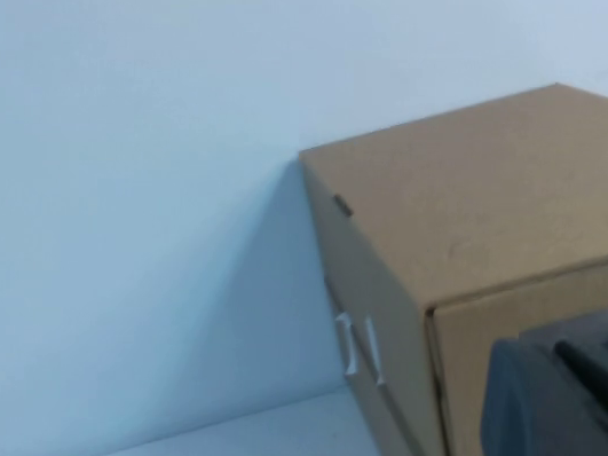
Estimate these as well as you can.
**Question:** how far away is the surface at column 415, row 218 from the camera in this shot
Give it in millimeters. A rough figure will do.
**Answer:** I'd say 487 mm.

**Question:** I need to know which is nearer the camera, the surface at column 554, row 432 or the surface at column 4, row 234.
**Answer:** The surface at column 554, row 432, I think.

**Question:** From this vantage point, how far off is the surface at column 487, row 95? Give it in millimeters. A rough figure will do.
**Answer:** Roughly 691 mm.

